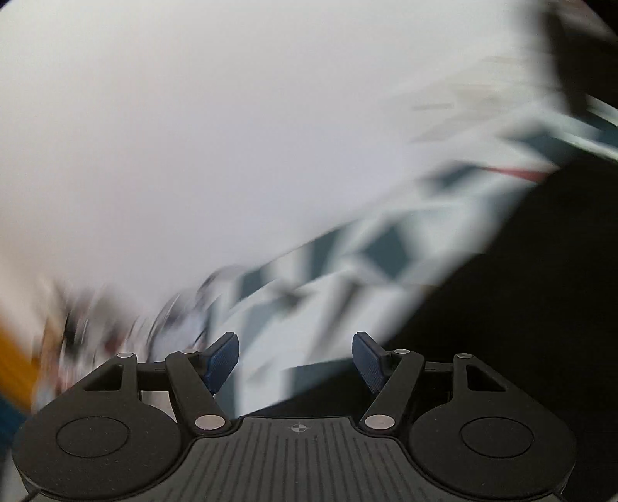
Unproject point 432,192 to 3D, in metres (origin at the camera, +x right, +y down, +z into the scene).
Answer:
(0.217, -0.117, 0.409)

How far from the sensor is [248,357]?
17.86 inches

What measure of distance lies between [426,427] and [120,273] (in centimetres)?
85.0

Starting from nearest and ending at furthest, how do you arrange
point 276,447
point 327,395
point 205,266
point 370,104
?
point 276,447 < point 327,395 < point 370,104 < point 205,266

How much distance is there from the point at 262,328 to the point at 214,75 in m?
0.44

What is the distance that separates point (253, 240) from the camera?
0.61m

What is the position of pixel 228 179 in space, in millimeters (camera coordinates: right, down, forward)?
(-126, -167, 521)

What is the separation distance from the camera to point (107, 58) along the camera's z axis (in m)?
0.35

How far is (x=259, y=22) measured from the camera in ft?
1.06

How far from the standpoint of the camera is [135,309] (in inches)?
32.18

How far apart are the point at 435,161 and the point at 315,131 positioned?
22.2 cm

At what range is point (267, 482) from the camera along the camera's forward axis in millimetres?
40

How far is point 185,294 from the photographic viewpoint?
0.74 m

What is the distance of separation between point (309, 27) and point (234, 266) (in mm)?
523

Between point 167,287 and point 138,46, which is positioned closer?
point 138,46

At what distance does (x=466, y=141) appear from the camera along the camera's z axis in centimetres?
41.0

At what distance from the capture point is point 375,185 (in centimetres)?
50.3

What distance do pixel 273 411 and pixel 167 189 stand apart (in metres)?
0.46

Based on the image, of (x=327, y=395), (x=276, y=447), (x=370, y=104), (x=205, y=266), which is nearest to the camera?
(x=276, y=447)

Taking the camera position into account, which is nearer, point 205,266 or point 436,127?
point 436,127

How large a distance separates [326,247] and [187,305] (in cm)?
45.0

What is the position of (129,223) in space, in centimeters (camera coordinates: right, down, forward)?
(-39.1, -10.5, 59.8)

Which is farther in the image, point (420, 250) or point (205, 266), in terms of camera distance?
point (205, 266)
